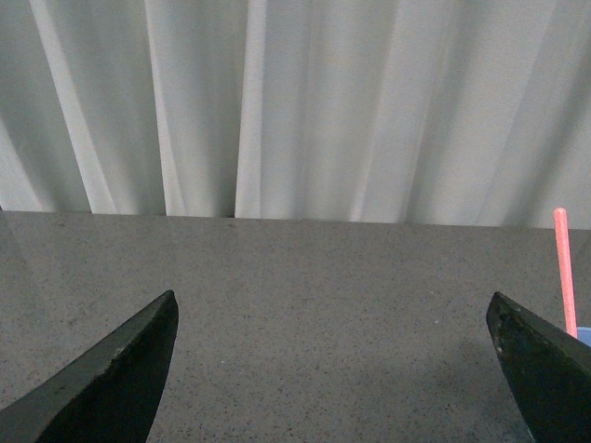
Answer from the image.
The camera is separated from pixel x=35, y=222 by 649mm.
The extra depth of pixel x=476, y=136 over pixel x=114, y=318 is 127mm.
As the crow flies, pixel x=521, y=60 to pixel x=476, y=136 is 117mm.
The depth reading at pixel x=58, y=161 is 643mm.
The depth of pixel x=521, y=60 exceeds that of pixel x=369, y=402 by 142mm.
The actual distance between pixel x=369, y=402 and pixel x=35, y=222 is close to 629mm.
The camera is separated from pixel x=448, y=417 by 355mm.
